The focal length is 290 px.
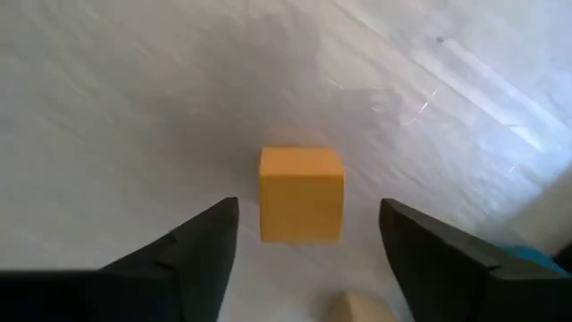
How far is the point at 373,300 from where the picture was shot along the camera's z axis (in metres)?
0.16

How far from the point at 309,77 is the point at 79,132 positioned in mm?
106

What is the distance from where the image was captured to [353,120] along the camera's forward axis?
127 mm

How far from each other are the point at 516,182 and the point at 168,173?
0.16 meters

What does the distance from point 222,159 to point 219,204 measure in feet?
0.14

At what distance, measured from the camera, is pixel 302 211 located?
0.329ft

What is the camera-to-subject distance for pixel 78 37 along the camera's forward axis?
4.61 inches

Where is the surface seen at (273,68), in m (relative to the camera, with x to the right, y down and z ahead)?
(-0.005, -0.039, 0.120)

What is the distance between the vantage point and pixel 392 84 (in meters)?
0.12

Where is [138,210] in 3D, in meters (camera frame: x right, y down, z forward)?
(-0.073, 0.024, 0.144)

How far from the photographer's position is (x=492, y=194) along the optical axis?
13.9 centimetres

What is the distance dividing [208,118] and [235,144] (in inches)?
0.64

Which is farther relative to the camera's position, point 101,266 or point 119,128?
point 101,266

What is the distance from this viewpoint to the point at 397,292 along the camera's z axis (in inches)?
6.27

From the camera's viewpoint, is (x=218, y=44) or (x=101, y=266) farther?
(x=101, y=266)

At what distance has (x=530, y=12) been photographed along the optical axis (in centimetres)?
11.2

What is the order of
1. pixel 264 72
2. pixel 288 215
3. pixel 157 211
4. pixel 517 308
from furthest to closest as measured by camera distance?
pixel 157 211, pixel 264 72, pixel 288 215, pixel 517 308
